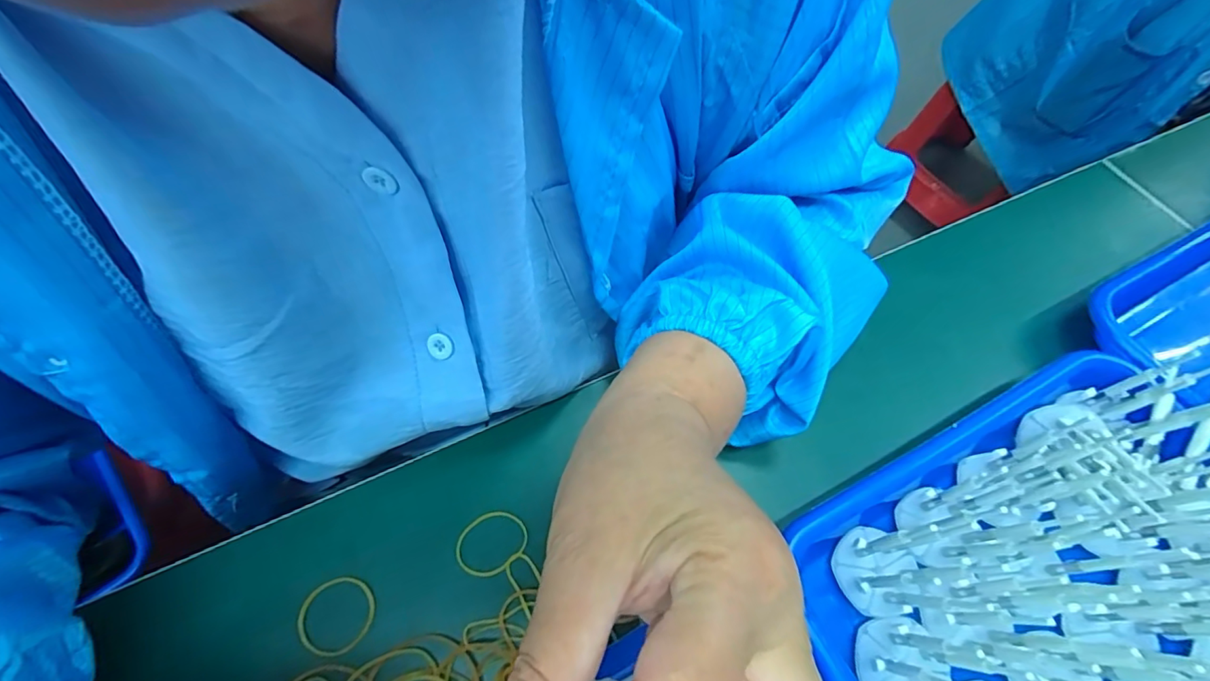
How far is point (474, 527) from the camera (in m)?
0.25
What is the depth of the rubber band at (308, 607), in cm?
23.7
